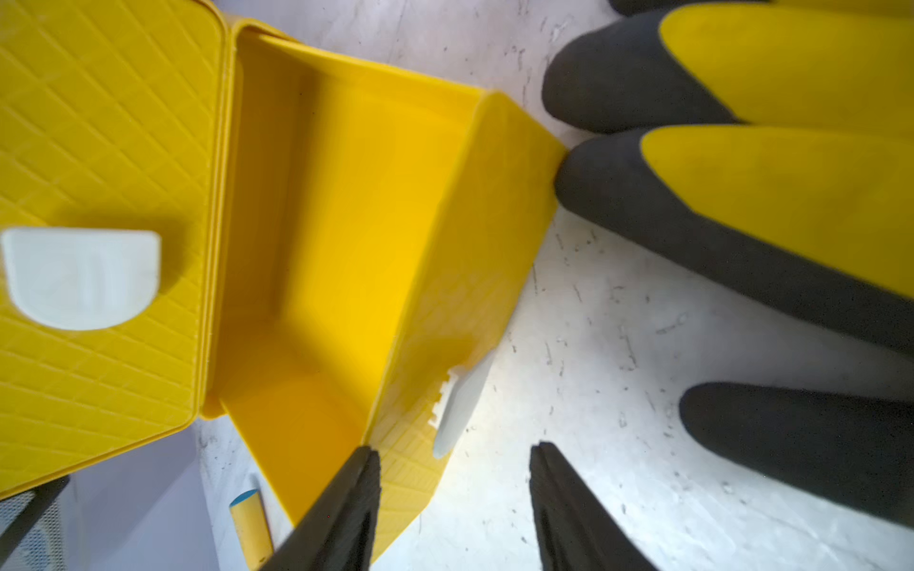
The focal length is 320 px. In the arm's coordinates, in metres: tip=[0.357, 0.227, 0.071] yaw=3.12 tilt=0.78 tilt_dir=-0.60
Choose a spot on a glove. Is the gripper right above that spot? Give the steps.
Glove: at (790, 197)
Going straight down, the gripper lands at: (535, 399)
Gap right in the image ≈ 0.069 m
Gap up in the image ≈ 0.067 m
Image right, in the arm's axes = (cos(yaw), sin(yaw)) = (cos(3.12), sin(3.12)) = (-1.000, 0.022)
Image up, in the arm's axes = (-sin(yaw), cos(yaw)) = (-0.022, -1.000)
Move = gap right × image right + gap up × image up = 0.069 × (-1.000, 0.022) + 0.067 × (-0.022, -1.000) = (-0.070, -0.065) m
Target = tip + move = (0.357, 0.227) + (-0.070, -0.065) = (0.287, 0.162) m
Length of the move = √((-0.070)² + (-0.065)²) = 0.096 m
Lined up (within 0.02 m)? 0.096 ≥ 0.02, so no
